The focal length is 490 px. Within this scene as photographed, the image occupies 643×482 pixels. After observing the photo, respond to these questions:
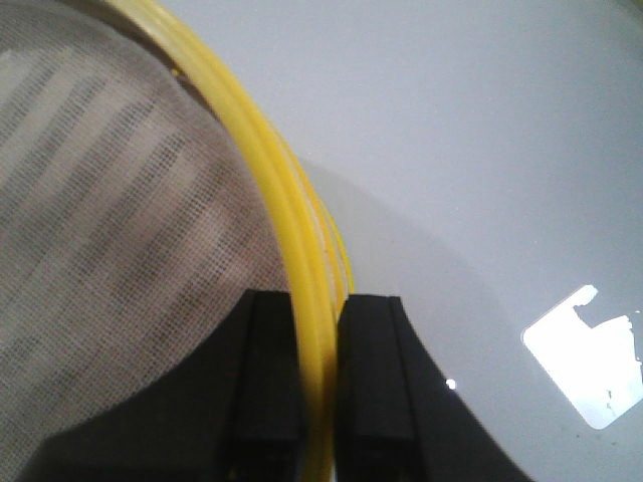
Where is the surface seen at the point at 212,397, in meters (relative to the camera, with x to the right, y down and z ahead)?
(-0.017, 0.027, 0.075)

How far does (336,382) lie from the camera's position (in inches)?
3.65

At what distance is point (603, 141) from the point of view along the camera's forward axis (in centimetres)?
23.4

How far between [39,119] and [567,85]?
0.23 meters

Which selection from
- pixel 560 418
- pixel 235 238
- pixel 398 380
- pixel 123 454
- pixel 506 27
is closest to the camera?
pixel 123 454

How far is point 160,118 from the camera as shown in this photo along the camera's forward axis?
161mm

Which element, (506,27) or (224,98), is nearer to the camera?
(224,98)

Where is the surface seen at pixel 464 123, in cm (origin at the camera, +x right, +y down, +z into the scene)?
(6.9, -4.7, 24.1)

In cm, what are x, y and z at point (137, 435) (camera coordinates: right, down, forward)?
(-2.4, 2.8, 6.5)

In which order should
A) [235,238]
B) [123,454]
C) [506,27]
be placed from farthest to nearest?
1. [506,27]
2. [235,238]
3. [123,454]

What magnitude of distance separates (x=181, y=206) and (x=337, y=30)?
142mm

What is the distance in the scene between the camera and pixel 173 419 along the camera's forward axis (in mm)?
69

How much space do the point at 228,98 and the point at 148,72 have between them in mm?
77

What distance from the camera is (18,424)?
0.534 ft

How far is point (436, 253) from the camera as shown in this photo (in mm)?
233

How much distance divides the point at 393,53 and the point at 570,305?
14.6cm

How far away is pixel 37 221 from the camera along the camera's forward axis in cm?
16.7

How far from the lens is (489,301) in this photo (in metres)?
0.23

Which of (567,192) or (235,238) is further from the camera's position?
(567,192)

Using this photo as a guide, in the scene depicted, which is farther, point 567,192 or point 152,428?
point 567,192

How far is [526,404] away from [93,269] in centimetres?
18.7

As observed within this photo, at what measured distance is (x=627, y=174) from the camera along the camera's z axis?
231 millimetres

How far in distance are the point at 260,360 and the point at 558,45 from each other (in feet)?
0.75
